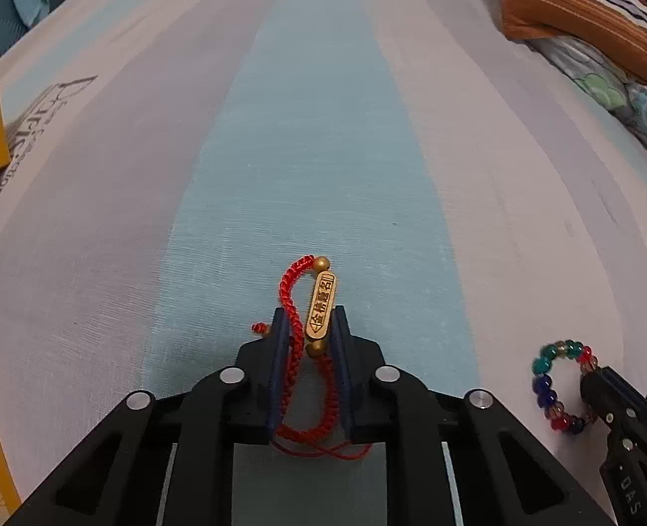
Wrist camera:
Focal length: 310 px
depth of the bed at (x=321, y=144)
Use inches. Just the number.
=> 7.1
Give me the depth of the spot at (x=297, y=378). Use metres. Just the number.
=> 0.113
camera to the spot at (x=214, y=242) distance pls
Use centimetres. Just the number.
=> 13.9
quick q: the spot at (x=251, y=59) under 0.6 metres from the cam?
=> Yep
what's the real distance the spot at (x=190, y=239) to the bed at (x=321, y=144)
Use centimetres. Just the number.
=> 9.9
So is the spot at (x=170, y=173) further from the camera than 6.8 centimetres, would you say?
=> Yep
